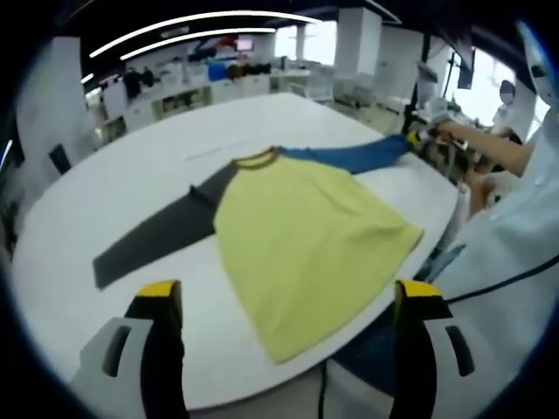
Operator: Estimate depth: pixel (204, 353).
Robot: about 170 mm
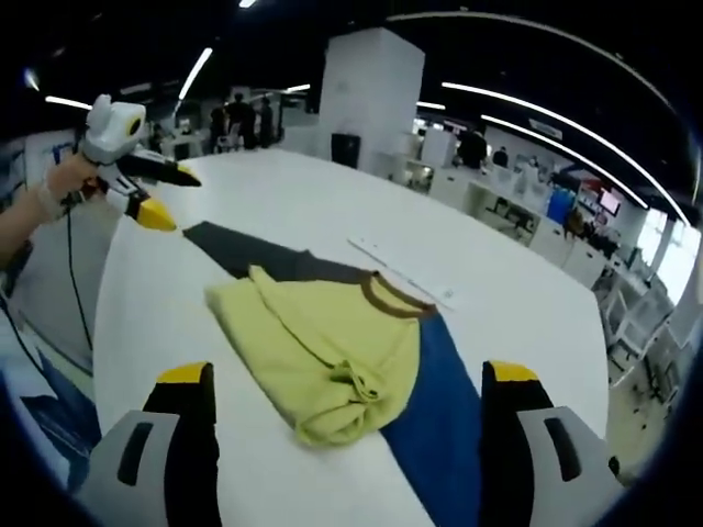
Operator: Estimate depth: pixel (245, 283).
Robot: about 351 mm
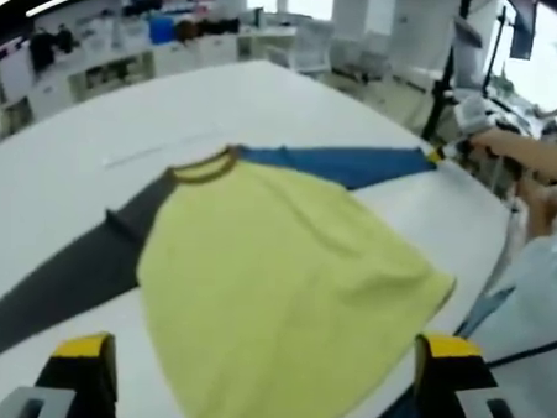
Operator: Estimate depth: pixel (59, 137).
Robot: about 549 mm
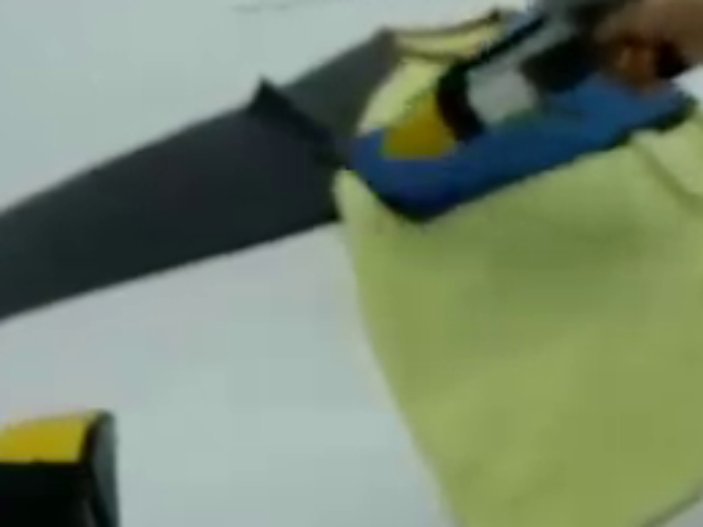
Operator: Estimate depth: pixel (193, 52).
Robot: about 489 mm
